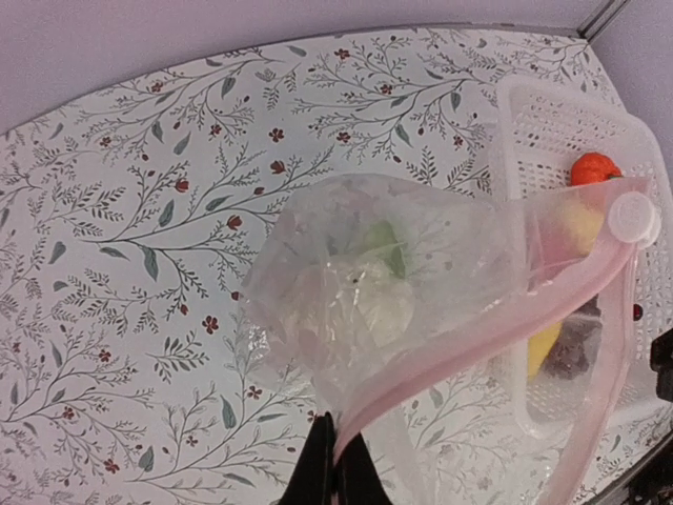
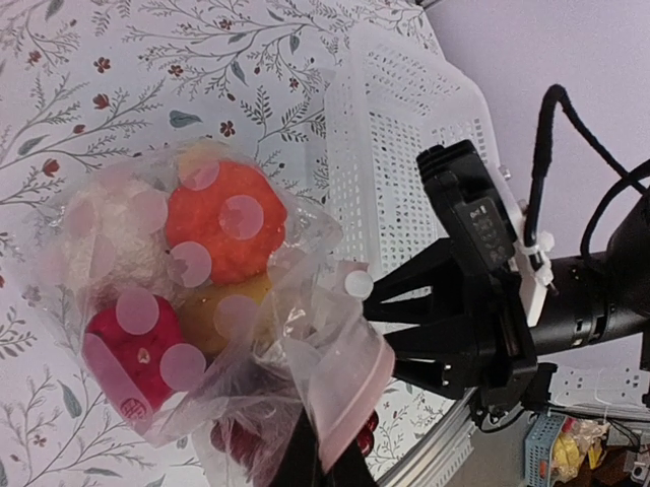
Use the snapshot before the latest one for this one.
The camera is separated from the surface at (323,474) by 6.5 cm.
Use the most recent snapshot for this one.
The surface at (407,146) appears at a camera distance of 47.7 cm.
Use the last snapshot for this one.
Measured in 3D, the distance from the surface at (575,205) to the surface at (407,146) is 37.9 cm.
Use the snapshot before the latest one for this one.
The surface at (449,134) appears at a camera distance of 40.0 cm.
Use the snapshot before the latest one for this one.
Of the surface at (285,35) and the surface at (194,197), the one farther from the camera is the surface at (285,35).
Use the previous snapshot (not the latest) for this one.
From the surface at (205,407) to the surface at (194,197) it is 21.7 cm.
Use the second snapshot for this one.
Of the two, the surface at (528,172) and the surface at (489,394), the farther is the surface at (528,172).
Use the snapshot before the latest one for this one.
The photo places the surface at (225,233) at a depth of 35.3 cm.
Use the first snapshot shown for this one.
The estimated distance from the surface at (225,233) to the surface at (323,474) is 31.3 cm.
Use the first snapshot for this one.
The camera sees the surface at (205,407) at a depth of 31.6 cm.
